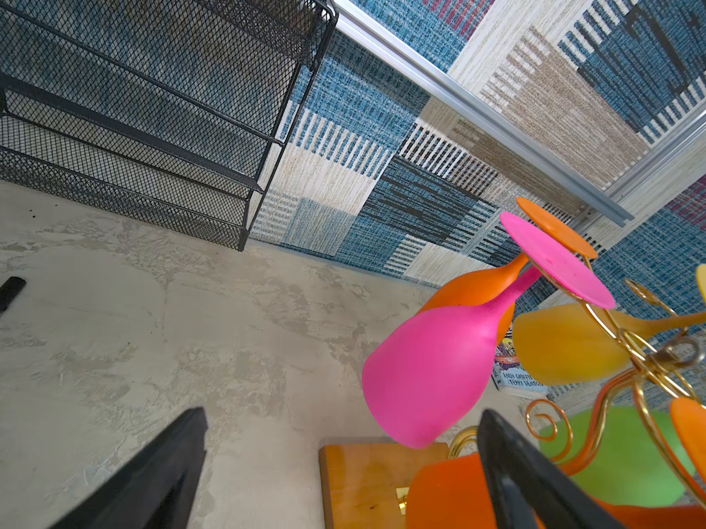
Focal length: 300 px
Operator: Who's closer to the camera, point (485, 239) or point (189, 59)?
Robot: point (189, 59)
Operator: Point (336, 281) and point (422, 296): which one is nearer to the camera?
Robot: point (336, 281)
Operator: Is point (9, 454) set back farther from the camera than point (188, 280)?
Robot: No
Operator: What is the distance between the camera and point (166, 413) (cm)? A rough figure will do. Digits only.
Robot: 32
